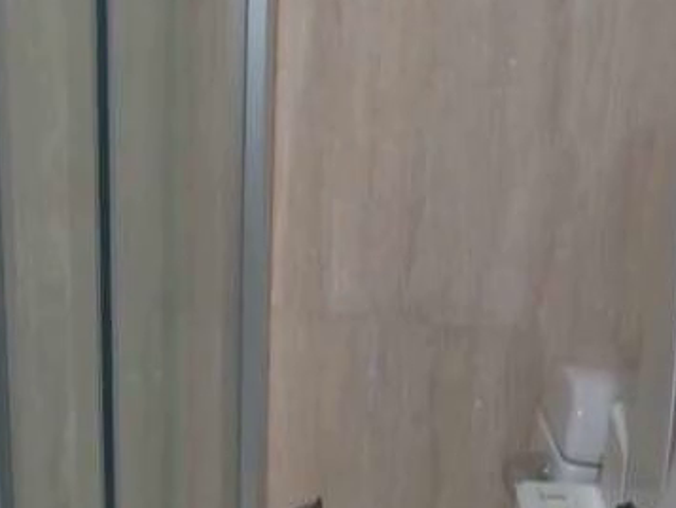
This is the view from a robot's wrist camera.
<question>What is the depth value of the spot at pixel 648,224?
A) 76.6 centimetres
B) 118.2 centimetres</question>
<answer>A</answer>
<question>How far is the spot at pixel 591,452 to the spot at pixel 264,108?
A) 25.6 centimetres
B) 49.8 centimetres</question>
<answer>B</answer>
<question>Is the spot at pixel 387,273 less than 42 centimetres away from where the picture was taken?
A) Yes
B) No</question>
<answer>B</answer>
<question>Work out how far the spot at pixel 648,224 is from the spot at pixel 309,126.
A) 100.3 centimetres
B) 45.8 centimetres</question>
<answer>B</answer>
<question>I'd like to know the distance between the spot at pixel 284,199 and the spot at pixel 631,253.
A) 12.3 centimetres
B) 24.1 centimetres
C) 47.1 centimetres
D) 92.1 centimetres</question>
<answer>C</answer>
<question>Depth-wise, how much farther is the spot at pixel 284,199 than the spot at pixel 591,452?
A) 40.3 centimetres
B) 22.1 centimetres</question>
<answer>B</answer>
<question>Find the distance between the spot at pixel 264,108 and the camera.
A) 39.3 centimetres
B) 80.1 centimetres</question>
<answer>B</answer>
